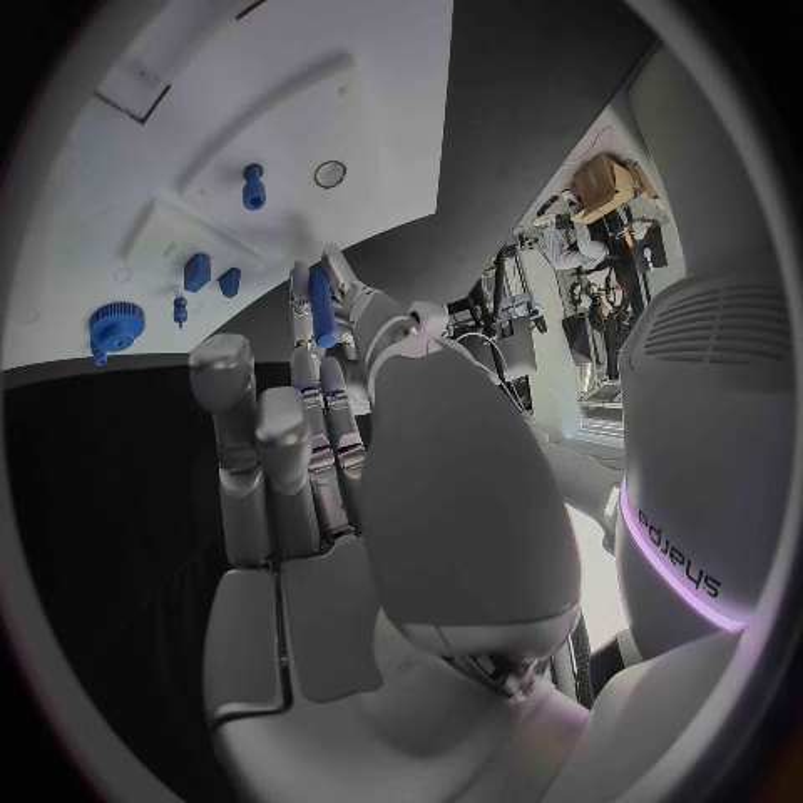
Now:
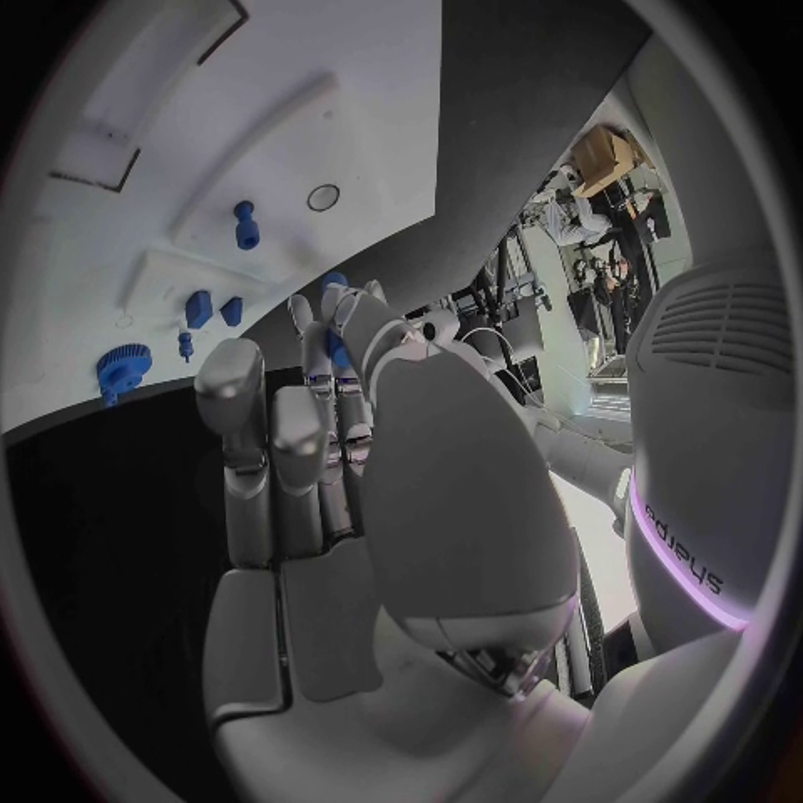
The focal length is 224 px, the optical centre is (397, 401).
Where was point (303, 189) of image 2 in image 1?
[312, 162]
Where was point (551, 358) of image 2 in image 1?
[543, 380]
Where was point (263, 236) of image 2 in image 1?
[269, 200]
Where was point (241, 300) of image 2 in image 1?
[240, 272]
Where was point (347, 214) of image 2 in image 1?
[351, 197]
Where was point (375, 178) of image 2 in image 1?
[381, 163]
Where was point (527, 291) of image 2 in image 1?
[523, 311]
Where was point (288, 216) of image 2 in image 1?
[294, 188]
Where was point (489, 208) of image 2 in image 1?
[488, 213]
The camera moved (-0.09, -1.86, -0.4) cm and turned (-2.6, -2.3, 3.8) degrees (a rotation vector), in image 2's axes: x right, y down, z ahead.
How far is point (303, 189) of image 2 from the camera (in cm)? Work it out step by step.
Match in image 1: (312, 162)
Lens distortion: too large to triangulate
Estimated depth ~ 10.3 cm
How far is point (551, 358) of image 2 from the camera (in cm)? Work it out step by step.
Match in image 1: (543, 380)
Lens distortion: too large to triangulate
Estimated depth ~ 264.1 cm
